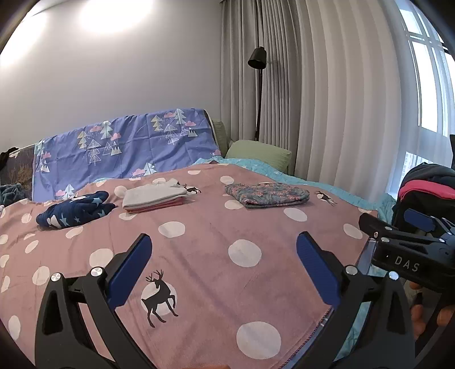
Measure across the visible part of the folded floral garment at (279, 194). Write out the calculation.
Real size ≈ 25.0 cm
Edge pixels: (231, 196), (309, 194)
Size in the image = √((309 - 231)² + (196 - 194)²) = 78 px
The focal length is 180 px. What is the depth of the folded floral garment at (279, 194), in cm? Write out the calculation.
Depth = focal length × real size / size in the image = 180 × 25.0 / 78 = 57.7 cm
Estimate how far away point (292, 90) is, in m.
1.006
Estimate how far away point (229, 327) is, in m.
0.185
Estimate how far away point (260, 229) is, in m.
0.398
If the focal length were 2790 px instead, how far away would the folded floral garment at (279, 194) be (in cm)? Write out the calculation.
Depth = focal length × real size / size in the image = 2790 × 25.0 / 78 = 894.2 cm
